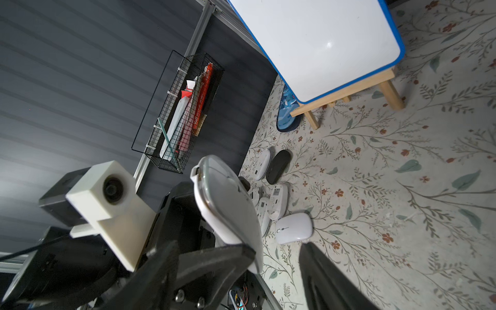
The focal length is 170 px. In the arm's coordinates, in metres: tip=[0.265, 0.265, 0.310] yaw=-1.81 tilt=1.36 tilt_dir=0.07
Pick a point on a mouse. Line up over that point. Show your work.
Mouse: pixel (293, 226)
Where the gripper would land: (434, 294)
Gap right in the image ≈ -0.189 m
Gap up in the image ≈ 0.134 m
Image right, in the arm's axes = (cos(yaw), sin(yaw)) = (cos(-1.81), sin(-1.81)) = (-0.237, -0.972)
Image up, in the arm's axes = (-sin(yaw), cos(yaw)) = (0.972, -0.237)
Move = gap right * image right + gap up * image up = -0.189 * (-0.237, -0.972) + 0.134 * (0.972, -0.237) = (0.175, 0.152) m
Target = tip + move = (0.265, 0.265) + (0.175, 0.152) = (0.440, 0.417) m
Distance to move = sqrt(0.175^2 + 0.152^2) = 0.232 m
Lined up before the move (within 0.02 m)? 0.232 >= 0.02, so no
